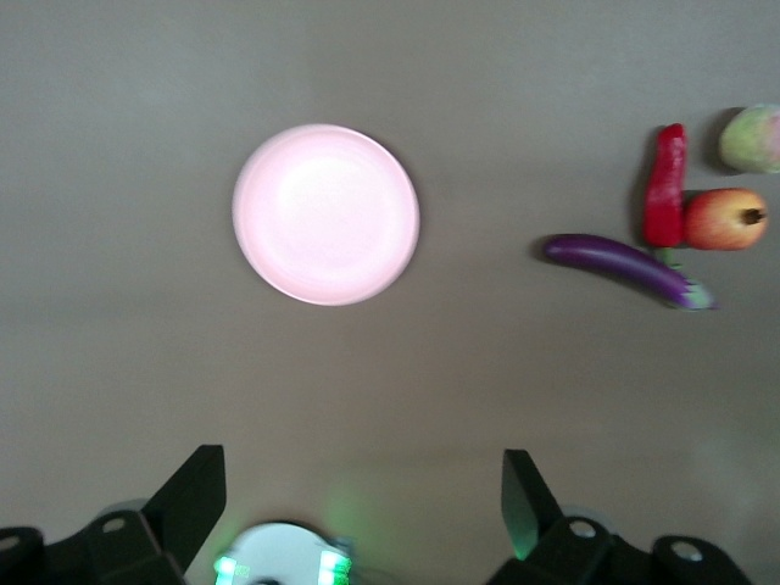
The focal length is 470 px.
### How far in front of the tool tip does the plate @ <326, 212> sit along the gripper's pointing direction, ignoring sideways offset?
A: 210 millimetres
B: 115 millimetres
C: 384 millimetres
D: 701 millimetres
C: 384 millimetres

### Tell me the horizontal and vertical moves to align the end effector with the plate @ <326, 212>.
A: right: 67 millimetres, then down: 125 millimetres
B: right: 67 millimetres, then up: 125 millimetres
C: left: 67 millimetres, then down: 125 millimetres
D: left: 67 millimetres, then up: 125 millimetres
D: left: 67 millimetres, then up: 125 millimetres

